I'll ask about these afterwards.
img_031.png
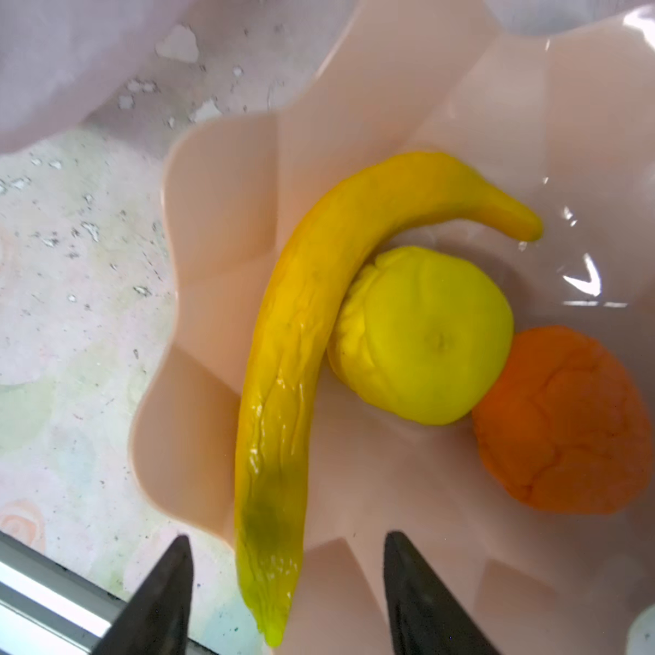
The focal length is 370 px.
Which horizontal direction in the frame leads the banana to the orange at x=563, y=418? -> right
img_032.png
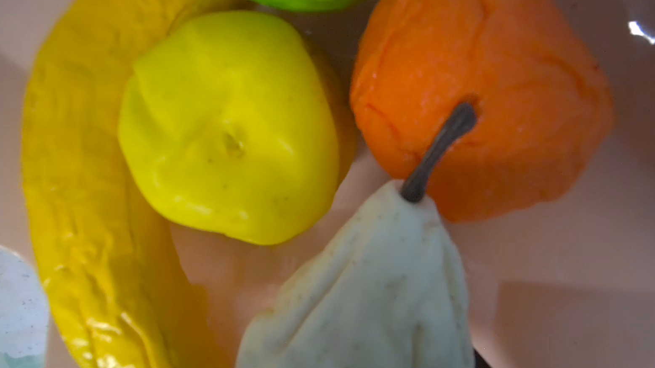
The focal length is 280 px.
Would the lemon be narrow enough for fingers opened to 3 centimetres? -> no
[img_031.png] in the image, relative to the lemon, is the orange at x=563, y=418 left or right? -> right
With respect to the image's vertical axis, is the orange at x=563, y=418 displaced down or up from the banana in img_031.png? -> down
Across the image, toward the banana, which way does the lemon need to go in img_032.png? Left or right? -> left
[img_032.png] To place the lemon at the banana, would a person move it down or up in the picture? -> down
